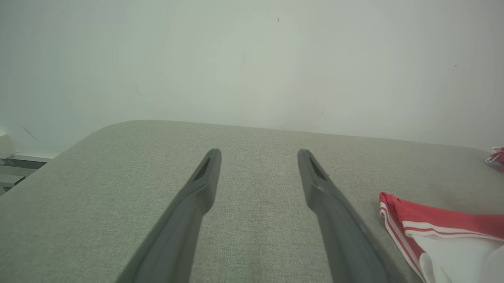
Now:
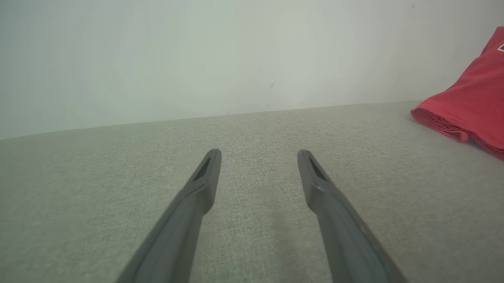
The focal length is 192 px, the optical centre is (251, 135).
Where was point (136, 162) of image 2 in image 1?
[242, 149]
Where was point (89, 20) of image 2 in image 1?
[206, 51]
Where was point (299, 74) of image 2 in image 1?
[346, 107]
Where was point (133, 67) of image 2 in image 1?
[225, 85]
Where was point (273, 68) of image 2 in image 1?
[325, 99]
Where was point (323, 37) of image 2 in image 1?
[371, 81]
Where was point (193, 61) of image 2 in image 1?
[267, 87]
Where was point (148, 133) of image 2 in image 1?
[242, 133]
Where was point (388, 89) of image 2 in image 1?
[426, 131]
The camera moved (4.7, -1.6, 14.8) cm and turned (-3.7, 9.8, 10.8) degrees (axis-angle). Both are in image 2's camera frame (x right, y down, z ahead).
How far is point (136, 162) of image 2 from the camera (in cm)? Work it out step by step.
In image 1: (242, 149)
Lens distortion: small
Corrected for the turn = (242, 149) rotated by (3.7, -9.8, -10.8) degrees = (210, 141)
Parallax in x = 210 - 136 = 74 px
Pixels from centre = 210 - 251 = -41 px
Depth = (focal length * move right - pixels from centre * move ahead) / parallax = (192 * 4.7 - (-41) * 14.8) / 74 = (902.4 - (-606.8)) / 74 = 1509.2 / 74 = 20.4 cm
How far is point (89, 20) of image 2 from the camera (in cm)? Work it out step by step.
In image 1: (206, 51)
Lens distortion: too large to triangulate
Estimated depth: about 34.6 cm
